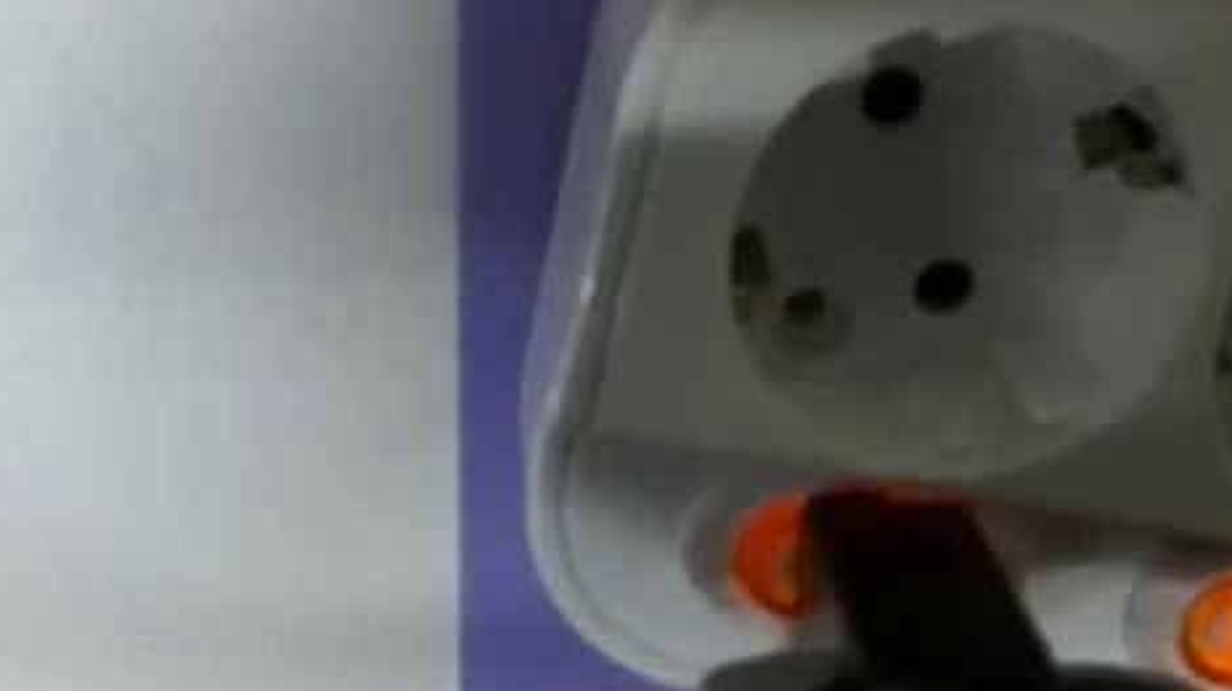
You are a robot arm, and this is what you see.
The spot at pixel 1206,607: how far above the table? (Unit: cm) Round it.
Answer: Its height is 4 centimetres.
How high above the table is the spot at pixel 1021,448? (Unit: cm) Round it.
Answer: It's 4 centimetres up.
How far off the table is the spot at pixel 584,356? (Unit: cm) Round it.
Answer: Its height is 4 centimetres.
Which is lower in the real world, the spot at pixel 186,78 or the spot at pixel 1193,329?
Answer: It's the spot at pixel 186,78.
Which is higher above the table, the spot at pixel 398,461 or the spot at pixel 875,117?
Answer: It's the spot at pixel 875,117.
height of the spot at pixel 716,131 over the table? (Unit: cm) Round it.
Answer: It's 4 centimetres up.
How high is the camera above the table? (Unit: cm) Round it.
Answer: It's 19 centimetres up.
